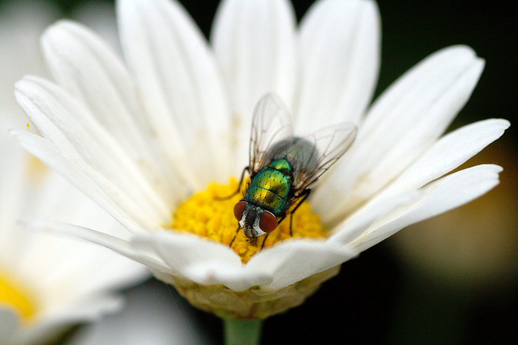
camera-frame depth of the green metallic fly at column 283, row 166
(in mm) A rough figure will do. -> 58 mm
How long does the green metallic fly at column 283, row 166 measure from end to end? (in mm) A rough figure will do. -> 12 mm
